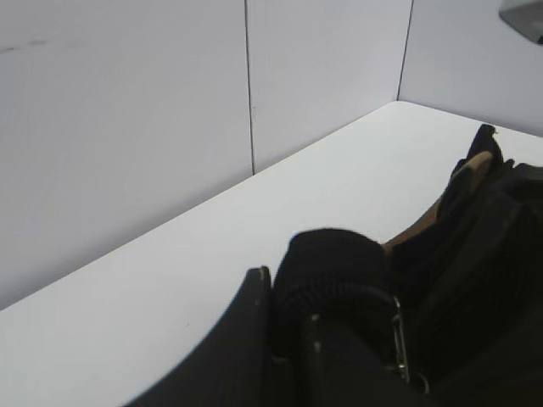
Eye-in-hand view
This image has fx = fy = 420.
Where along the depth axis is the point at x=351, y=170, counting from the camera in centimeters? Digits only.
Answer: 63.3
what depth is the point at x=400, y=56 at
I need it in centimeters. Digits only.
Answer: 84.0
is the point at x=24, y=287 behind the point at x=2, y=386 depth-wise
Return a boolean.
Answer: true
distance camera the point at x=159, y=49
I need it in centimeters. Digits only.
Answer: 44.6
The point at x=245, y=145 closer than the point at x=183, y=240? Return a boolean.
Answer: false
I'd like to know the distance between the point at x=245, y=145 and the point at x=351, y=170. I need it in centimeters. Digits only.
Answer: 16.6
